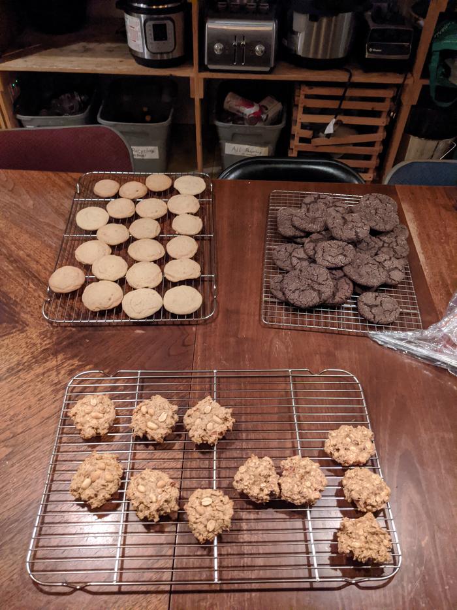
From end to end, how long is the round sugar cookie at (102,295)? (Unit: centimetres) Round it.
6 cm

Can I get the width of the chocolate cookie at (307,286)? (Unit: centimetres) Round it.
8 cm

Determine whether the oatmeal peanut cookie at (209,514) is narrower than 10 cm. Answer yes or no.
Yes

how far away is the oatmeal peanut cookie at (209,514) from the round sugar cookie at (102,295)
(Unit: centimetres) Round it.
38 cm

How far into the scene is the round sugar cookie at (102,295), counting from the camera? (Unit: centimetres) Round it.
97 cm

